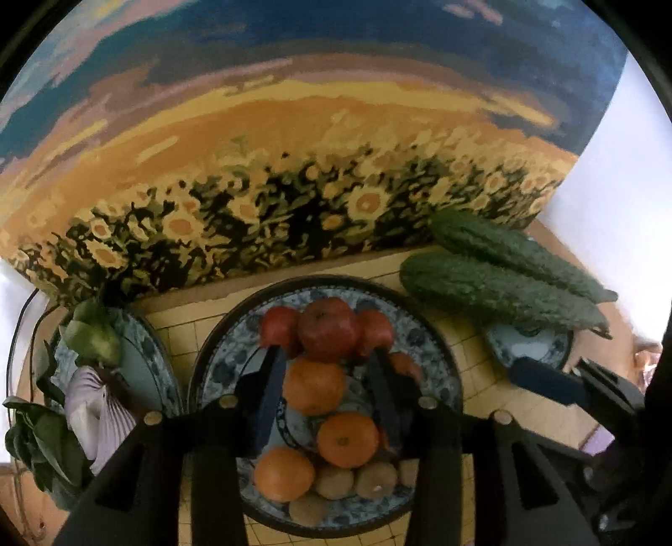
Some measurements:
1. What distance is there between the sunflower-field painting at pixel (294, 168) and the orange at pixel (313, 384)? Tell me briefly.
About 110 mm.
2. depth from camera for the orange at pixel (313, 384)
Tell me briefly.
Around 127 mm.
3. Is the fruit plate at pixel (441, 370) nearer to the point the photo was taken from than the sunflower-field painting at pixel (294, 168)?
no
4. Estimate the camera's range to the smaller blue-patterned plate at pixel (529, 349). Tell me briefly.
Roughly 171 mm.
5. If I'm looking through this camera, how far away is the spot at pixel (403, 158)? Tell me briefly.
Somewhere near 122 mm.
6. Pick the farther one: the spot at pixel (237, 261) or the spot at pixel (446, 132). Answer in a sentence.
The farther one is the spot at pixel (237, 261).
